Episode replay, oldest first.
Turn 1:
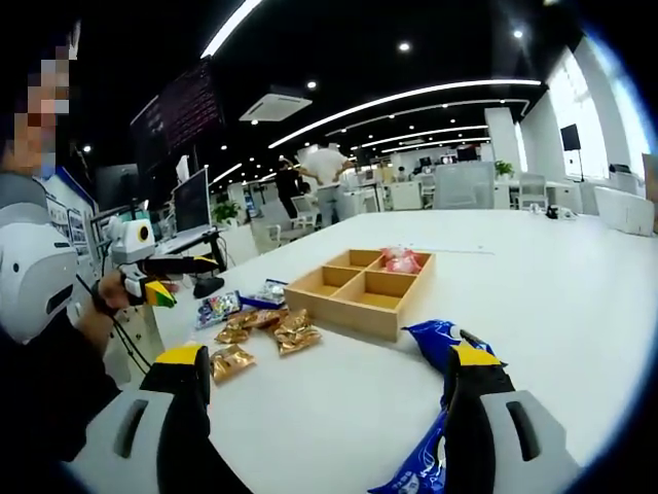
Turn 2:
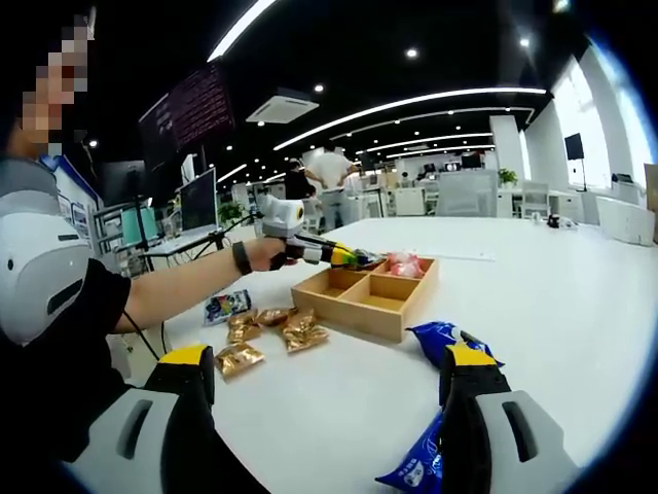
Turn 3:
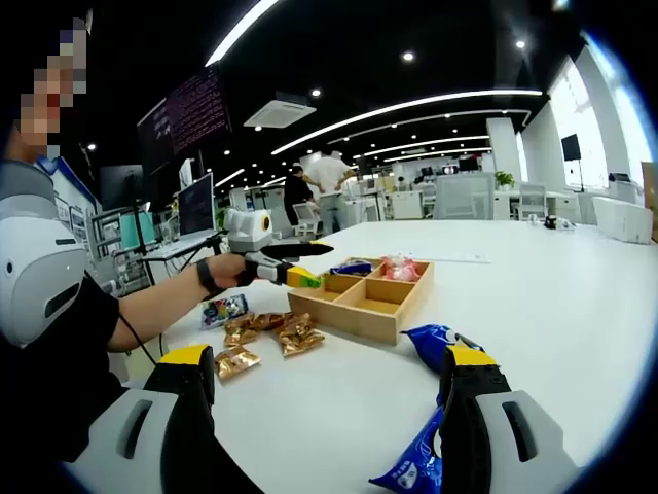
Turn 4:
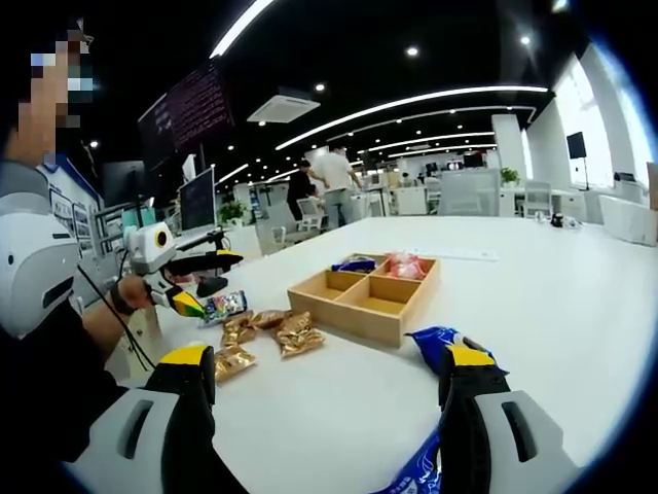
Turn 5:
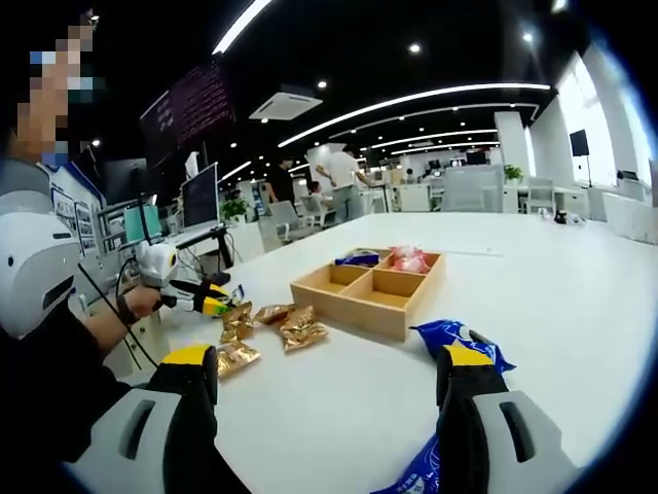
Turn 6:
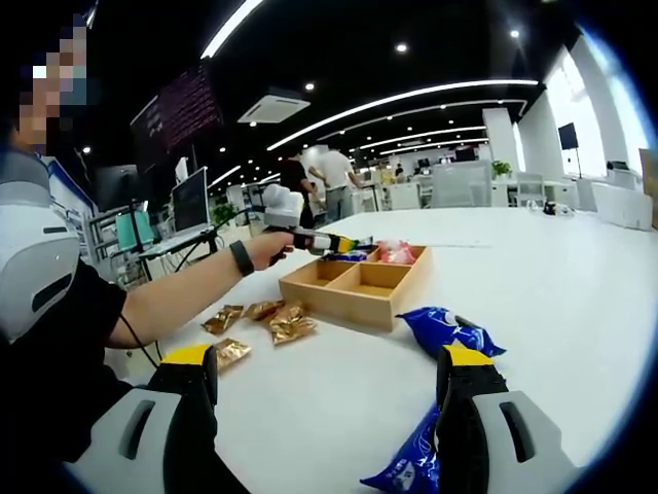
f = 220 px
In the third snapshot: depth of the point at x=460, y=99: 318.2 cm
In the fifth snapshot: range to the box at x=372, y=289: 37.2 cm
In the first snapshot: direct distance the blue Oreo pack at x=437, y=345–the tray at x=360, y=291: 19.0 cm
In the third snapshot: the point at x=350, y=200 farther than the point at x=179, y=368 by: 333.0 cm
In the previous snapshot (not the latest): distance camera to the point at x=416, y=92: 292.4 cm
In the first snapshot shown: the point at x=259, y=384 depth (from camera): 21.4 cm
